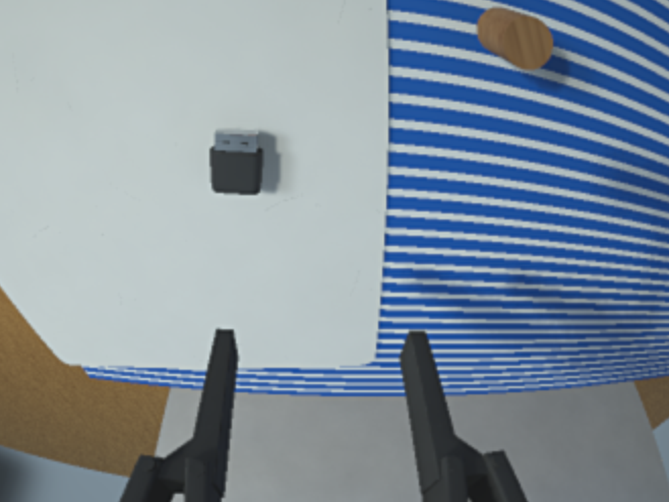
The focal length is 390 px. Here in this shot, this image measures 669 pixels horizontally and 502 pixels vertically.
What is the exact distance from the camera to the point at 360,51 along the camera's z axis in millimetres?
156

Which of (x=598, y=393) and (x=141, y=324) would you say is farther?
(x=598, y=393)

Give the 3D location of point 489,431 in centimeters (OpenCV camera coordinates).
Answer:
(28.1, 30.9, 59.6)

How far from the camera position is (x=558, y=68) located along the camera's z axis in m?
0.16

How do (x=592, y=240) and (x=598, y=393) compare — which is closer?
(x=592, y=240)

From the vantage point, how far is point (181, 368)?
313 millimetres

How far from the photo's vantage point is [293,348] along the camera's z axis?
11.52 inches

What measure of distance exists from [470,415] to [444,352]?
40.7cm

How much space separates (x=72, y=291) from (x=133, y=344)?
0.236ft

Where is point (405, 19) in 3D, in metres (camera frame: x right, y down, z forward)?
(0.033, -0.101, 0.147)

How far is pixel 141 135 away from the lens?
0.17 meters

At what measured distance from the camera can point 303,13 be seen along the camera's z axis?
0.14 meters

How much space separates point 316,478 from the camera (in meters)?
0.52

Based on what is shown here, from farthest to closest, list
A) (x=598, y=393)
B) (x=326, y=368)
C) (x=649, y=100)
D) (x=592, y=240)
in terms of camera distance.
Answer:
(x=598, y=393) → (x=326, y=368) → (x=592, y=240) → (x=649, y=100)

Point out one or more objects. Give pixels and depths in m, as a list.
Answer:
- cylinder (515, 37): 0.126 m
- plug (236, 161): 0.177 m

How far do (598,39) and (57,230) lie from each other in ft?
1.09

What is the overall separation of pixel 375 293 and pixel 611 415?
0.73 m

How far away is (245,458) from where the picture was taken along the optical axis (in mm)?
531
